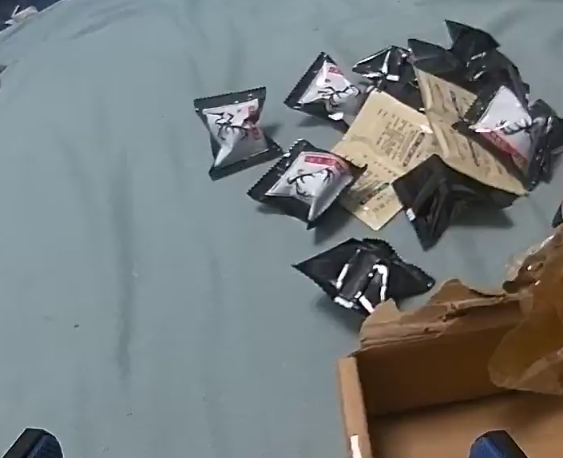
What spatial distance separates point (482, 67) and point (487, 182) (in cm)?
13.1

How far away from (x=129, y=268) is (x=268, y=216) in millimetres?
100

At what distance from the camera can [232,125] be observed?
1.178 ft

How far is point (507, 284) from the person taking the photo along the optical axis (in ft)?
0.560

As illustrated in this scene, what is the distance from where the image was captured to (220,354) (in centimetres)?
26.7

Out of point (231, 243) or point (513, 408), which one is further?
point (231, 243)

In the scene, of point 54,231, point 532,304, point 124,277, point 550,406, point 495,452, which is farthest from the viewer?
point 54,231

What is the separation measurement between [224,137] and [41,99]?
317 mm

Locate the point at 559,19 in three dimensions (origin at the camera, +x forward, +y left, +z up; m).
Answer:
(0.454, -0.307, 0.243)

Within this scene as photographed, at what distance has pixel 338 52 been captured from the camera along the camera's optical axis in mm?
457

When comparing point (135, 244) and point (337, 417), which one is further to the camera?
point (135, 244)

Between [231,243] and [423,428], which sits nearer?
[423,428]

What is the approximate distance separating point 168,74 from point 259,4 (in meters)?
0.168

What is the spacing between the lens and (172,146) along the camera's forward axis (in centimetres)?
40.4

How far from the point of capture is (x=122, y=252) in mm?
334

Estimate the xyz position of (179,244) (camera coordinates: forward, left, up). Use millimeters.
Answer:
(328, 69, -10)

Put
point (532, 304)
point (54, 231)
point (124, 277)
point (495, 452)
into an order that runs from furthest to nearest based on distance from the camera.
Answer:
1. point (54, 231)
2. point (124, 277)
3. point (532, 304)
4. point (495, 452)

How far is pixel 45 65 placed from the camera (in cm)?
61.7

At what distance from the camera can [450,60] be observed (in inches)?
14.35

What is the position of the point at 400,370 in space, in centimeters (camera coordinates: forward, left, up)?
(18.9, -4.8, -5.6)

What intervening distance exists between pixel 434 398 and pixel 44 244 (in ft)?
0.997

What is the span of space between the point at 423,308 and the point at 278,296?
126 mm

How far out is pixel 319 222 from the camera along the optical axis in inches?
12.55
